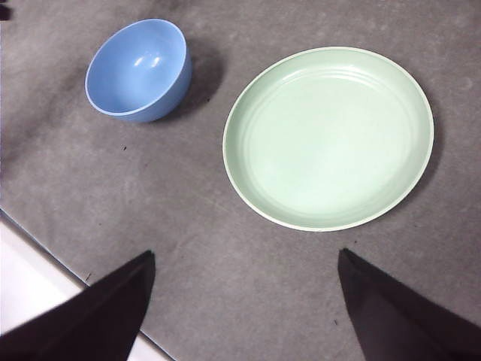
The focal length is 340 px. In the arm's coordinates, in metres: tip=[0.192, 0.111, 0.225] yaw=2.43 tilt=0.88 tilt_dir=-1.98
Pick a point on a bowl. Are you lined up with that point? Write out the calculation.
Bowl: pixel (137, 69)
Spot straight below the gripper: (324, 311)
Gap right in the picture ≈ -0.216 m
Gap up in the picture ≈ 0.305 m
Picture right, in the arm's axes = (cos(yaw), sin(yaw)) = (cos(2.43), sin(2.43)) = (-0.757, 0.653)
Picture up, in the arm's axes = (-sin(yaw), cos(yaw)) = (-0.653, -0.757)
Move = gap right * picture right + gap up * picture up = -0.216 * (-0.757, 0.653) + 0.305 * (-0.653, -0.757) = (-0.036, -0.372) m
Target = tip + move = (0.192, 0.111) + (-0.036, -0.372) = (0.156, -0.261) m
Distance to move = sqrt((-0.036)^2 + (-0.372)^2) = 0.374 m
Lined up (within 0.02 m)? 0.374 >= 0.02, so no
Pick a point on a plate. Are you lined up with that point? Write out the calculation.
Plate: pixel (328, 137)
Spot straight below the gripper: (324, 311)
Gap right in the picture ≈ 0.022 m
Gap up in the picture ≈ 0.169 m
Picture right, in the arm's axes = (cos(yaw), sin(yaw)) = (cos(2.43), sin(2.43)) = (-0.757, 0.653)
Picture up, in the arm's axes = (-sin(yaw), cos(yaw)) = (-0.653, -0.757)
Move = gap right * picture right + gap up * picture up = 0.022 * (-0.757, 0.653) + 0.169 * (-0.653, -0.757) = (-0.127, -0.114) m
Target = tip + move = (0.192, 0.111) + (-0.127, -0.114) = (0.065, -0.003) m
Distance to move = sqrt((-0.127)^2 + (-0.114)^2) = 0.171 m
Lined up (within 0.02 m)? 0.171 >= 0.02, so no
